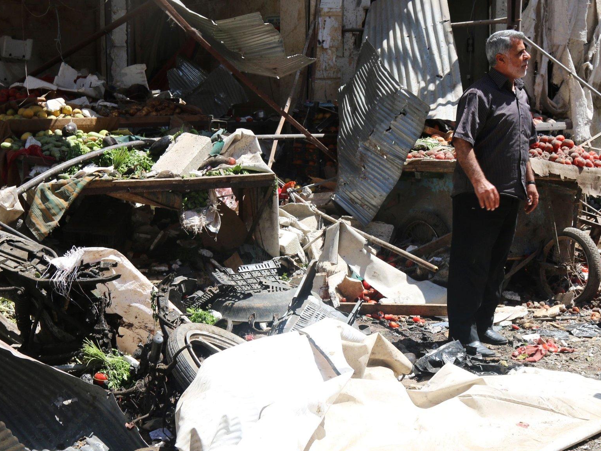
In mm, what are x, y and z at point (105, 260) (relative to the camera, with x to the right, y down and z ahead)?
(-1168, 213, 4173)

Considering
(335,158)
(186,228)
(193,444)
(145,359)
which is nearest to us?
(193,444)

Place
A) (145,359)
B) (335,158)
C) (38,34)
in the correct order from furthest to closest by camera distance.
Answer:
(38,34) → (335,158) → (145,359)

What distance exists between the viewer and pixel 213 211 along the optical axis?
5907 mm

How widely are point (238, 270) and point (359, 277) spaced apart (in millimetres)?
1218

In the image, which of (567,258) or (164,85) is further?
(164,85)

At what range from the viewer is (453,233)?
4501mm

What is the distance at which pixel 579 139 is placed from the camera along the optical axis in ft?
28.4

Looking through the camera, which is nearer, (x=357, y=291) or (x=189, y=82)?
(x=357, y=291)

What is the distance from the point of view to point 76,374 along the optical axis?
13.0 feet

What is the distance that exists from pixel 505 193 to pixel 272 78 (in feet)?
20.4

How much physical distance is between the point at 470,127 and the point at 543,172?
1860mm

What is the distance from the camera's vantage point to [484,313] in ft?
15.7

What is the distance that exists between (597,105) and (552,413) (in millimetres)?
6753

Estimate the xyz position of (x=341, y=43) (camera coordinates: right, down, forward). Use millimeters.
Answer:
(544, -2419, 9095)

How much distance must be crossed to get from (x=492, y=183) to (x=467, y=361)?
3.76ft

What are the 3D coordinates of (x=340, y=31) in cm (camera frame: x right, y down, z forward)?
(53, -257, 906)

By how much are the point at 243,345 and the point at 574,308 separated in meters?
3.55

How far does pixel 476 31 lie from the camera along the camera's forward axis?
406 inches

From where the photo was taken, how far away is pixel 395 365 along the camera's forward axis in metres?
4.05

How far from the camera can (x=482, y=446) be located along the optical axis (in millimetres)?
3088

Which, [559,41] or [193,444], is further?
[559,41]

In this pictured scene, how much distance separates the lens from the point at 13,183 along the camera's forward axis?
21.0ft
